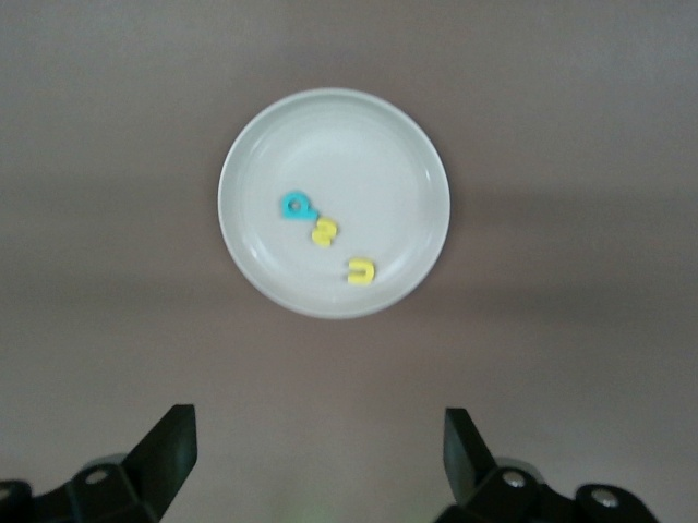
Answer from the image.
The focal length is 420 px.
Figure out whether pixel (278, 327) or pixel (229, 96) is nearer the camera. Format: JSON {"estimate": "pixel (229, 96)"}
camera to pixel (200, 290) longer than camera to pixel (188, 87)? Format: JSON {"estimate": true}
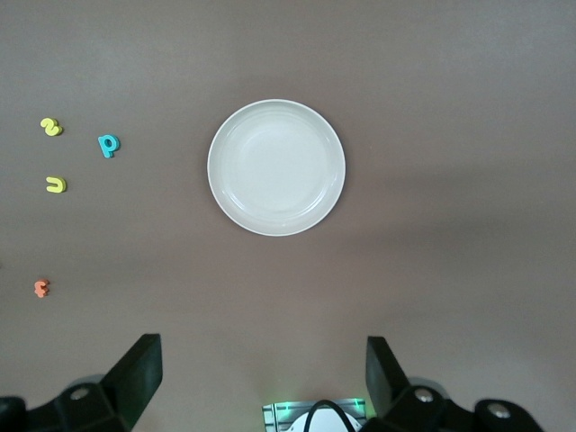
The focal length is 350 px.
camera to pixel (238, 301) longer than camera to pixel (202, 94)? Format: JSON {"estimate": true}
